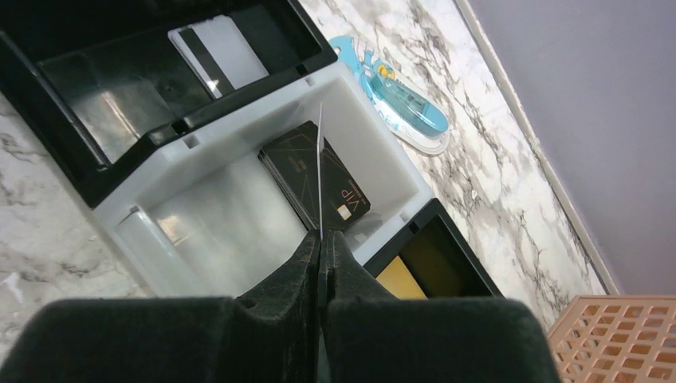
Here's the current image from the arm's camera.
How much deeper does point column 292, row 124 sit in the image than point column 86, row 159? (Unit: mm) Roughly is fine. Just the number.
85
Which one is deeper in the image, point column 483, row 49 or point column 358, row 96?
point column 483, row 49
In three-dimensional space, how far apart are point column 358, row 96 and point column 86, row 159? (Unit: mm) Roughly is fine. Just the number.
171
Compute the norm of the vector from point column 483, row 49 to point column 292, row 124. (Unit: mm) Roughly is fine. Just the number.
350
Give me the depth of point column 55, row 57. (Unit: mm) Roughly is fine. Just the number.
231
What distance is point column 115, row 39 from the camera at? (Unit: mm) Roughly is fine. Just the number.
250
